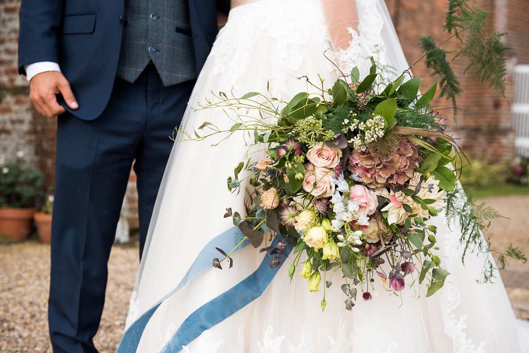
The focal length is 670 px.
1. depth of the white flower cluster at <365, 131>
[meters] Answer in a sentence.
Relative to the camera, the white flower cluster at <365, 131> sits at a depth of 1.18 m.
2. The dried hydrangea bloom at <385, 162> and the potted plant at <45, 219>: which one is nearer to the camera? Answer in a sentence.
The nearer to the camera, of the dried hydrangea bloom at <385, 162> and the potted plant at <45, 219>, is the dried hydrangea bloom.
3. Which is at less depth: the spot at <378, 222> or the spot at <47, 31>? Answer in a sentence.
Between the spot at <378, 222> and the spot at <47, 31>, the lens is nearest to the spot at <378, 222>.
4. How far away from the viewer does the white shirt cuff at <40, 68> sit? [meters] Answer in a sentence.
The camera is separated from the white shirt cuff at <40, 68> by 1.44 m.
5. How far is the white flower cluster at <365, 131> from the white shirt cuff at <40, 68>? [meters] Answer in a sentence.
The white flower cluster at <365, 131> and the white shirt cuff at <40, 68> are 0.73 m apart.
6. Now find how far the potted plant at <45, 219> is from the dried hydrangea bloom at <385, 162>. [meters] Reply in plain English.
Straight-line distance, the dried hydrangea bloom at <385, 162> to the potted plant at <45, 219>: 2.11 m.
